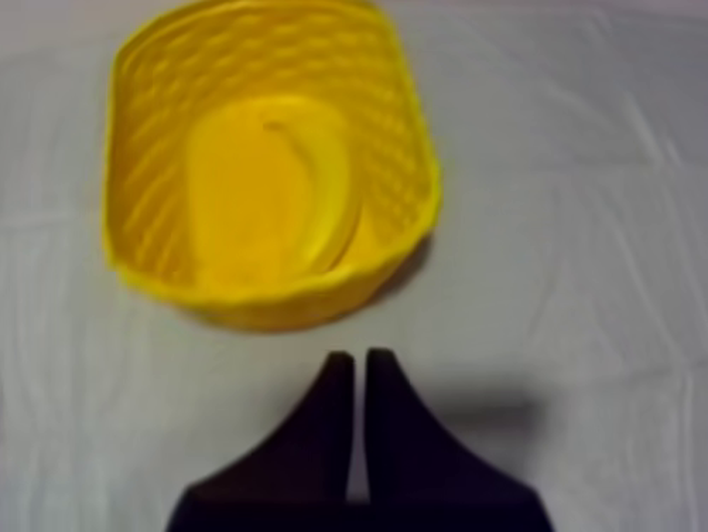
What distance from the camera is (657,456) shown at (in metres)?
0.318

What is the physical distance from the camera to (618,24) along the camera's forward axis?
48.1 cm

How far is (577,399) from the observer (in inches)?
13.20

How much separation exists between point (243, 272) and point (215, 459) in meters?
0.124

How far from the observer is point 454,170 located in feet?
1.323

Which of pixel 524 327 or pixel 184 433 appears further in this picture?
pixel 524 327

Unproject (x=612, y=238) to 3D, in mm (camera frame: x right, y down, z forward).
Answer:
(195, -21, 383)

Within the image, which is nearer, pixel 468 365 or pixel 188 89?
pixel 468 365

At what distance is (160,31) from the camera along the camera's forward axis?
329 millimetres

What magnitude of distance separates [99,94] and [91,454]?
0.995 feet

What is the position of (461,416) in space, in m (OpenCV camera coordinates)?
(0.067, 0.095, 0.332)

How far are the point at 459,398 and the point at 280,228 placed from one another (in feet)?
0.542

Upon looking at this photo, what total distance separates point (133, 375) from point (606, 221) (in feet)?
1.181

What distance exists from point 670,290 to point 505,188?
151 millimetres

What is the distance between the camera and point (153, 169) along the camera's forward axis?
0.342 metres

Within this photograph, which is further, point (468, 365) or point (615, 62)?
point (615, 62)

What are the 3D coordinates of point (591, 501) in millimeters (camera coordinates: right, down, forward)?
(152, 153, 308)

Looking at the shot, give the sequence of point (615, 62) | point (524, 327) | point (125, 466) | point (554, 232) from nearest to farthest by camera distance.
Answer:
point (125, 466) < point (524, 327) < point (554, 232) < point (615, 62)

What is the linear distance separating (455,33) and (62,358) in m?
0.421

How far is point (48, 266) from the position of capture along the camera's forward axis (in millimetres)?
369

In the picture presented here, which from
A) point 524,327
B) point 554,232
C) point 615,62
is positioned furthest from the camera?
point 615,62

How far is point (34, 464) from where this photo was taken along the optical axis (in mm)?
312

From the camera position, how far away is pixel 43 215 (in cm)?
38.5
